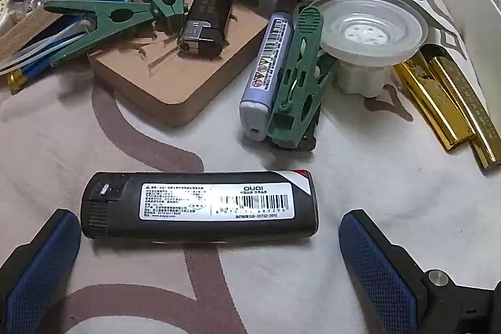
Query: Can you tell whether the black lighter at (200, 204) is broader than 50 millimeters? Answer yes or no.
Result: no
